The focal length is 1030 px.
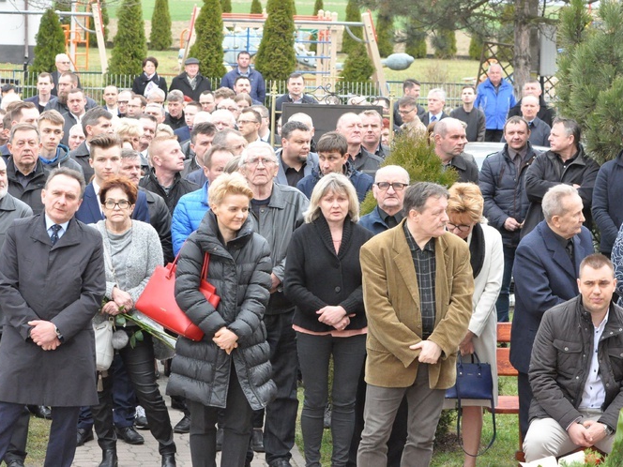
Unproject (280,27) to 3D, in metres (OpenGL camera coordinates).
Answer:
(-0.80, 5.21, -26.06)

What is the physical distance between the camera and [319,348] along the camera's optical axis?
7086mm

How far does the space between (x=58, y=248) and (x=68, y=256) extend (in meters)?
0.08

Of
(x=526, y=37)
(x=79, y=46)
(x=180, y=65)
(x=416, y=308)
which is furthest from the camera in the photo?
(x=79, y=46)

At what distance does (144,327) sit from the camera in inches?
283

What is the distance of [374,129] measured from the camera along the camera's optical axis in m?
10.5

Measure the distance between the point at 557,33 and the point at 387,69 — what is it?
123 ft

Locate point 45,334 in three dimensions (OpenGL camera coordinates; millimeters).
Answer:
(-1675, -635, -6501)

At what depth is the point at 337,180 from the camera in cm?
712

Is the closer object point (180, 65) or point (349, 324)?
point (349, 324)

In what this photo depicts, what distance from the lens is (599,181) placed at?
901 cm

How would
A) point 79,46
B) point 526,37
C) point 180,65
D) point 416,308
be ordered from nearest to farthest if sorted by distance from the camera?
point 416,308, point 526,37, point 180,65, point 79,46

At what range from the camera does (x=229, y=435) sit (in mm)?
6694

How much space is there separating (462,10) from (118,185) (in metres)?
19.8

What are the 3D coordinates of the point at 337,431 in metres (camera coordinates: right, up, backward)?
(0.18, -1.35, -7.02)

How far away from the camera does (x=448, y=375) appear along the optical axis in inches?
259

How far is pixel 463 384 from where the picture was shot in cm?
714

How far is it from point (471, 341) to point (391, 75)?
36912mm

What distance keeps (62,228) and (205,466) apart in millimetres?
1819

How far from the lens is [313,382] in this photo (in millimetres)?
7043

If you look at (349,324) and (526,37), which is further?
(526,37)

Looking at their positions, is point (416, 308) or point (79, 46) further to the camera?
point (79, 46)

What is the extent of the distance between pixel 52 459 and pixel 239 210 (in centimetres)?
203
